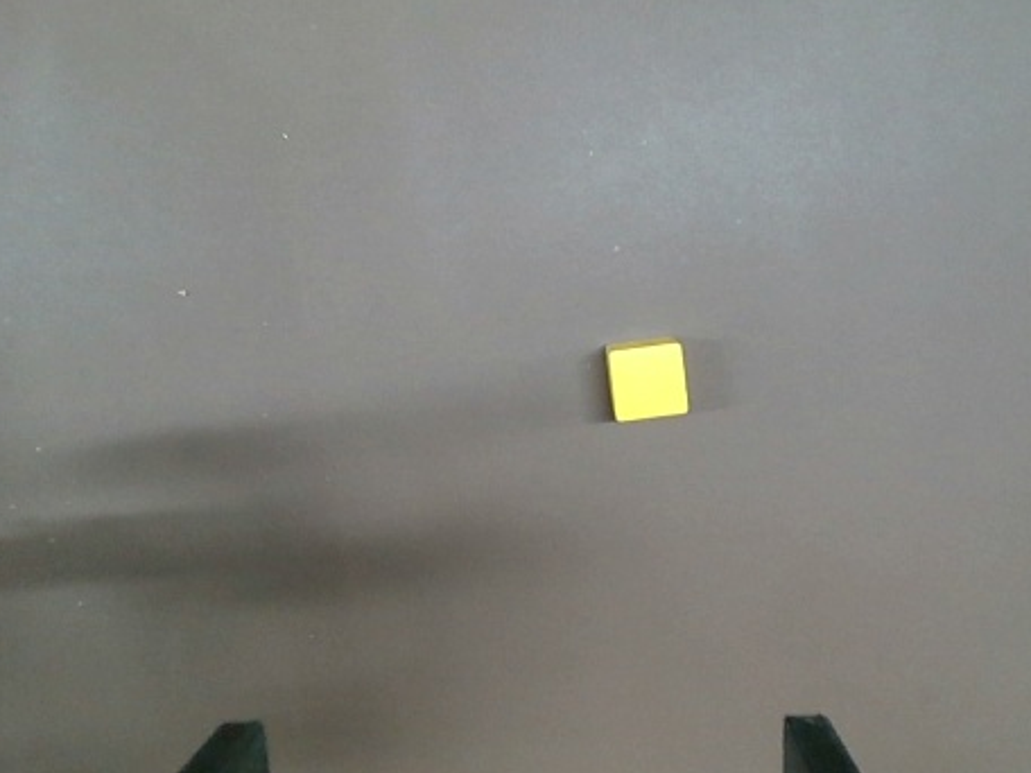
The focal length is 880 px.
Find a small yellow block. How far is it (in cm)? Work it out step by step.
Location: (647, 387)
Edge pixels: (643, 343), (652, 417)
Size in the image = sqrt((652 - 643)**2 + (417 - 343)**2) = 75 px
Physical size ~ 5.2 cm
Distance from the camera = focal length * physical size / size in the image = 880 * 5.2 / 75 = 61.0 cm
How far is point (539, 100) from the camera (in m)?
0.608
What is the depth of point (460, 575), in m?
0.672
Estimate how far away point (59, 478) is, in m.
0.655
